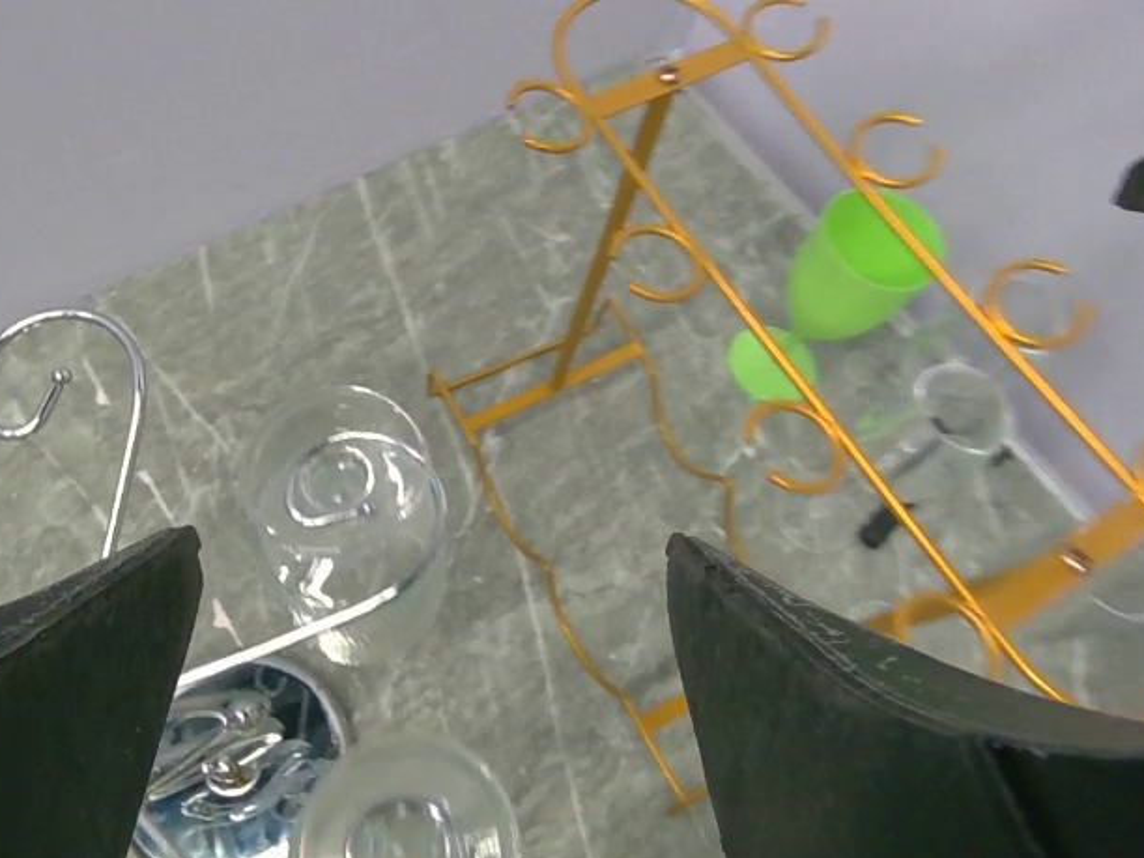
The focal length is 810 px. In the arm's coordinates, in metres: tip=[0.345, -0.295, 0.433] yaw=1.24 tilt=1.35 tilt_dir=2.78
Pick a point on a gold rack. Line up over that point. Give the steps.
Gold rack: pixel (1002, 599)
Where the gripper would land: (385, 764)
Error right in the image ≈ 0.185 m
Error up in the image ≈ 0.021 m
Image right, in the arm's axes = (cos(yaw), sin(yaw)) = (cos(1.24), sin(1.24)) = (0.325, 0.946)
Image up, in the arm's axes = (-sin(yaw), cos(yaw)) = (-0.946, 0.325)
Move = error right × image right + error up × image up = 0.185 × (0.325, 0.946) + 0.021 × (-0.946, 0.325) = (0.040, 0.182) m
New position = tip + move = (0.345, -0.295) + (0.040, 0.182) = (0.385, -0.113) m
Length of the move = √(0.040² + 0.182²) = 0.186 m
Lined up before the move (within 0.02 m)? 0.186 ≥ 0.02, so no
